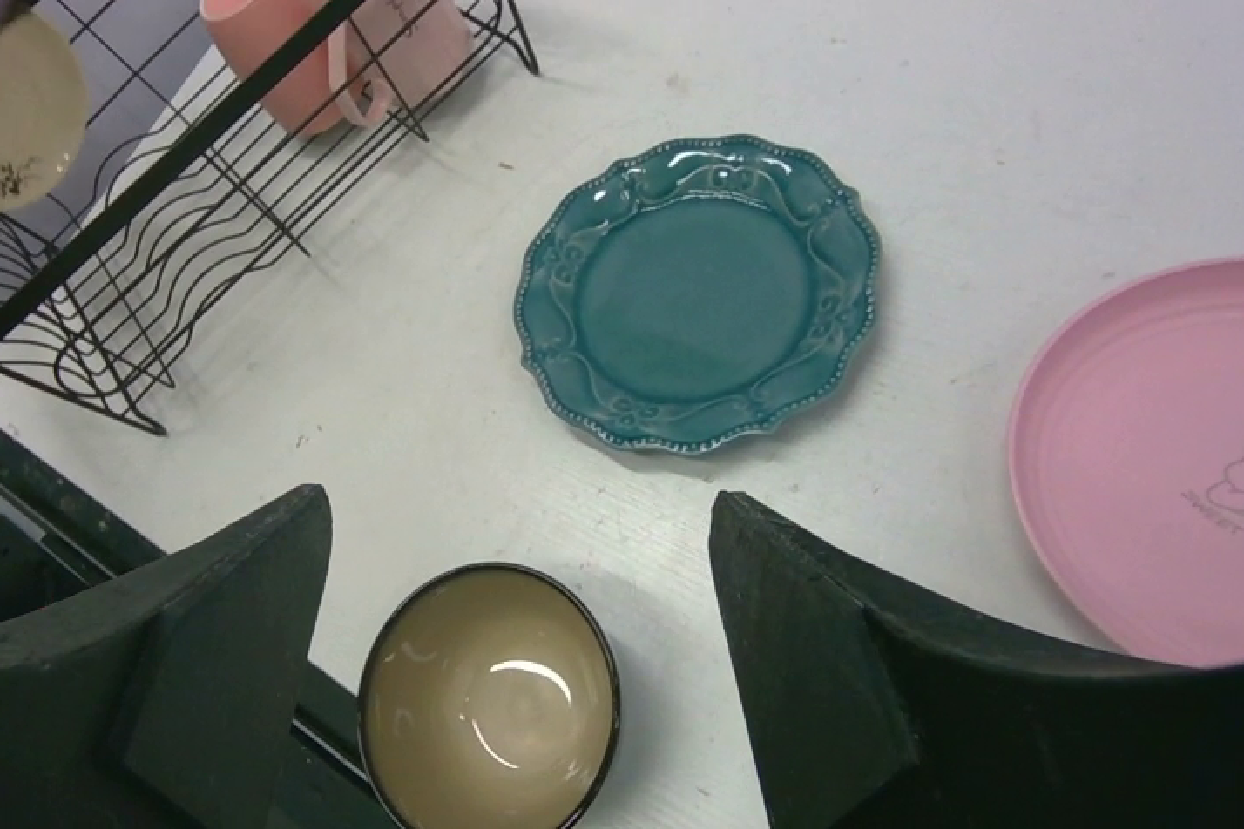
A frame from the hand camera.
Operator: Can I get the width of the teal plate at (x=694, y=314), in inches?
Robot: 8 in
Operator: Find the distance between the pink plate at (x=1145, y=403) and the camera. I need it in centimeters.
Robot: 34 cm
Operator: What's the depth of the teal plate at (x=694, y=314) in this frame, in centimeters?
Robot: 43 cm
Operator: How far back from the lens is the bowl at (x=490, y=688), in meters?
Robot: 0.38 m
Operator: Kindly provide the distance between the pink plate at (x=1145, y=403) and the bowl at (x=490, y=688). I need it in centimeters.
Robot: 34 cm
